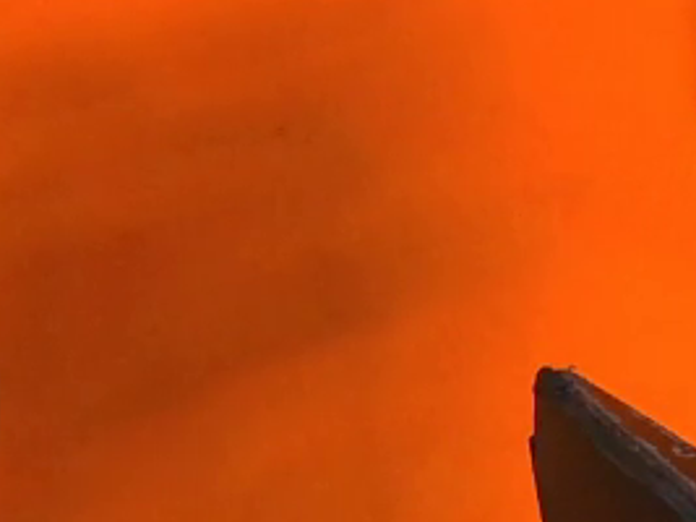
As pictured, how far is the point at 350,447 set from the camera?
9.11 inches

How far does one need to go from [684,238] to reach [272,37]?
0.127 meters

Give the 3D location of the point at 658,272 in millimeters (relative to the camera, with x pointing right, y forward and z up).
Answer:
(81, 271, -3)

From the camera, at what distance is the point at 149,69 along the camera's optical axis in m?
0.203

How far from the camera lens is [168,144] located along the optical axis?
20.6 centimetres

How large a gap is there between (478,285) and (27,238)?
105mm

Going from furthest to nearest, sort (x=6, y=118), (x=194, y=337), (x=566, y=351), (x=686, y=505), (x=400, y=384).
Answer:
1. (x=566, y=351)
2. (x=400, y=384)
3. (x=194, y=337)
4. (x=6, y=118)
5. (x=686, y=505)

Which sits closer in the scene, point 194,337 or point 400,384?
point 194,337

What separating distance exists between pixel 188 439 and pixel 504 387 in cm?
8.0

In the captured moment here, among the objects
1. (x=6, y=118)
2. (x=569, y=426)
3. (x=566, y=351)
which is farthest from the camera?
(x=566, y=351)

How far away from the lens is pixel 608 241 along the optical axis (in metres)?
0.261

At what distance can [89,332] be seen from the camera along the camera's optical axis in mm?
201

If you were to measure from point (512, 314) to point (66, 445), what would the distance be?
110 millimetres

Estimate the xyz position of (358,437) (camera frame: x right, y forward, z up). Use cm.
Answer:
(0.2, 23.2, -4.0)

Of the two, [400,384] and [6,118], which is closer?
[6,118]

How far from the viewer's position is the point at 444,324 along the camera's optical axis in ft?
0.788

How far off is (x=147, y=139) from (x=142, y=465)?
67 mm

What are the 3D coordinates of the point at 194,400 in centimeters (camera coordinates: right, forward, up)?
(-3.2, 21.3, -2.9)

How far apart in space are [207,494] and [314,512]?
0.086 ft

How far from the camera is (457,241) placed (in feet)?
0.787

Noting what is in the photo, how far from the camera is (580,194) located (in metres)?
0.256

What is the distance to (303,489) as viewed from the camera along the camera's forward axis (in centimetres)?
22.6

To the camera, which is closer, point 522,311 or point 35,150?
point 35,150
